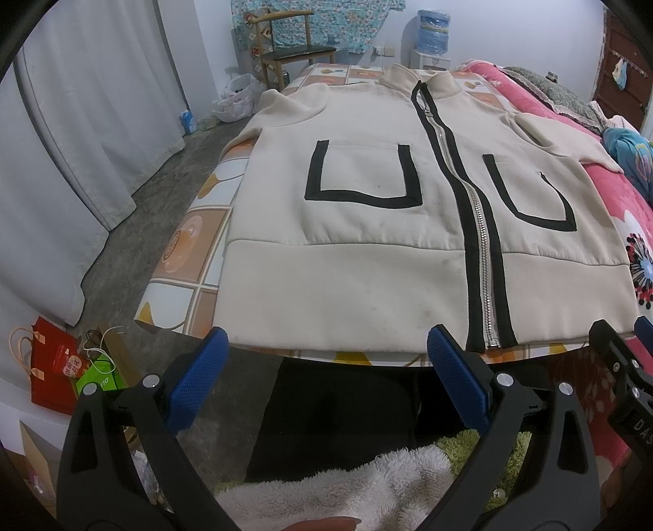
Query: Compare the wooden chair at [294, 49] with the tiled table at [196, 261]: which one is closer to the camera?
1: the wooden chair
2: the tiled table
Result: 2
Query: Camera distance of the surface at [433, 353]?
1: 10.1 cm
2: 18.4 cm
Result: 1
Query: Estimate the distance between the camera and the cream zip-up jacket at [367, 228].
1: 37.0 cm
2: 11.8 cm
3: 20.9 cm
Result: 3
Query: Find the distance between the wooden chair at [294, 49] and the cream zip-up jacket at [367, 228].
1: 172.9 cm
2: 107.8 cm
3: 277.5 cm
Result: 1
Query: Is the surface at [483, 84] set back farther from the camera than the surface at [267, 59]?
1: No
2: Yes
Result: 1
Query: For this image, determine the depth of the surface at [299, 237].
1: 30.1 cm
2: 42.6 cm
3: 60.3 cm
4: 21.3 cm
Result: 4
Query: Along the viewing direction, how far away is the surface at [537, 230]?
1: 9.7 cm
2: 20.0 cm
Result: 2
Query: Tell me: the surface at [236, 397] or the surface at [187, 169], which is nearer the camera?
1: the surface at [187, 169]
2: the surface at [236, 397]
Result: 2
